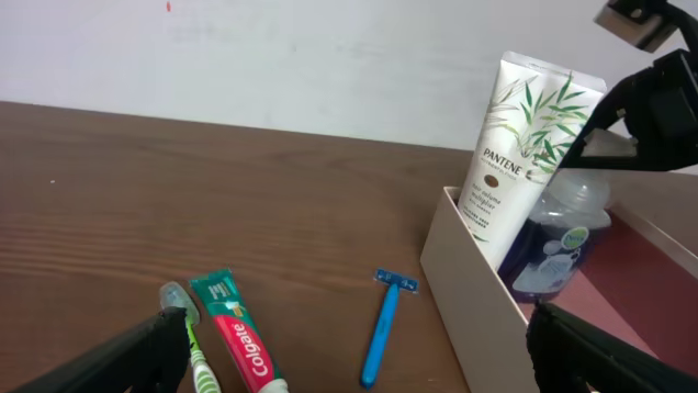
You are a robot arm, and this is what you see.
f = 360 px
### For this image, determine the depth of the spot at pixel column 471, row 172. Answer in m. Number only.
0.281

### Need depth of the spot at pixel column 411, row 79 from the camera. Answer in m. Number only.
0.568

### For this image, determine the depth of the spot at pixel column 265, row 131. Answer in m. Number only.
0.587

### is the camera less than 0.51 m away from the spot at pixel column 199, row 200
yes

